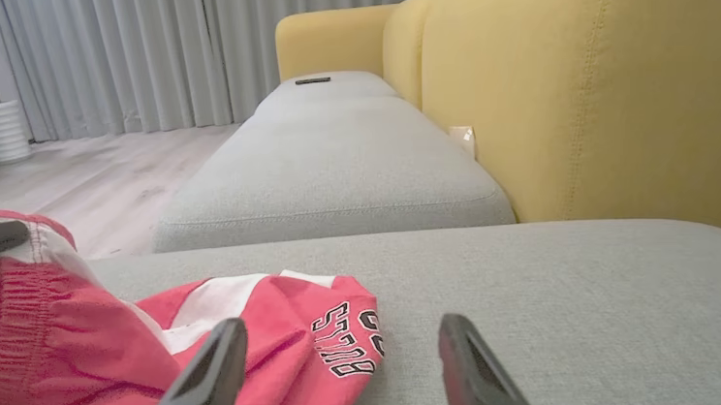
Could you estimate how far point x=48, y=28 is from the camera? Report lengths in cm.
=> Point x=48, y=28 lies at roughly 361.4 centimetres from the camera.
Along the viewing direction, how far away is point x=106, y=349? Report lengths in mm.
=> Relative to the camera, point x=106, y=349 sits at a depth of 196 millimetres.
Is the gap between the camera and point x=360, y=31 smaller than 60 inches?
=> nope
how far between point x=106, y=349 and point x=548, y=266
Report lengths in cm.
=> The segment joining point x=106, y=349 and point x=548, y=266 has a length of 32.9 centimetres.
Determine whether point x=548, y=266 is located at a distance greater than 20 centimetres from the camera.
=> yep
